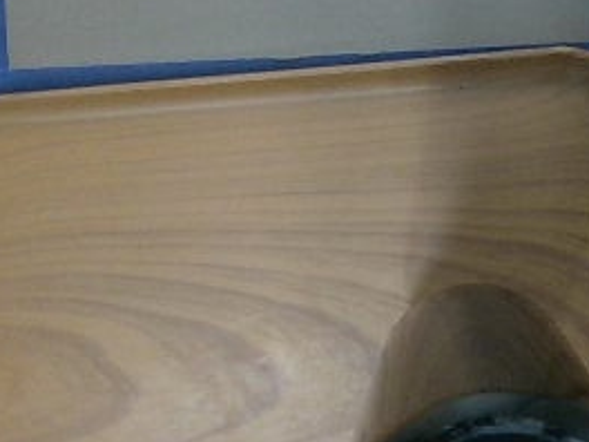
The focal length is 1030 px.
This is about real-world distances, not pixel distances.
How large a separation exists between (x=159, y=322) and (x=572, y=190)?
0.170 m

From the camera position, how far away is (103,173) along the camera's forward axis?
1.383 feet

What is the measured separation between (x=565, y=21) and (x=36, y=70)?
0.678 feet

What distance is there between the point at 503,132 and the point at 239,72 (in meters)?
0.105

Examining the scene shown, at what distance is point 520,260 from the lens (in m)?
0.392

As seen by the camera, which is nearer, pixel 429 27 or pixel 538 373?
pixel 538 373

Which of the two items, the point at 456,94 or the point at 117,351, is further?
the point at 117,351

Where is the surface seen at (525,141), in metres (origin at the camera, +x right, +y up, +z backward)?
(0.088, 0.031, -0.391)

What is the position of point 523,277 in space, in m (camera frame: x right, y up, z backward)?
(0.088, -0.022, -0.392)

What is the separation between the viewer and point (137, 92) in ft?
1.375

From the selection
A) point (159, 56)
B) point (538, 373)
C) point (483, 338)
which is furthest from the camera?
point (159, 56)

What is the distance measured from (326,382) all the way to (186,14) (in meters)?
0.153

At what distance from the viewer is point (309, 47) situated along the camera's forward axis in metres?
0.408

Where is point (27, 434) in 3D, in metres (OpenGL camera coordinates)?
(-0.105, -0.086, -0.429)

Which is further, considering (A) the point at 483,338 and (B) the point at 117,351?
(B) the point at 117,351

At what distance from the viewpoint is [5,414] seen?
43.0 centimetres

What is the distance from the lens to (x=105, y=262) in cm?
42.2

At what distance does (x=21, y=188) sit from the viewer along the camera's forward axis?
0.428 meters

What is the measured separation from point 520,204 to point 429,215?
36mm

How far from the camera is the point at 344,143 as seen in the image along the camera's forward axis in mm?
404

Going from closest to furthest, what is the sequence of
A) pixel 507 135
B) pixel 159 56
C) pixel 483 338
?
pixel 483 338 < pixel 507 135 < pixel 159 56

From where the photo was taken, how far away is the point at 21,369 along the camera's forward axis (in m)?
0.429

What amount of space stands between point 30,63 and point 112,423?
0.475ft
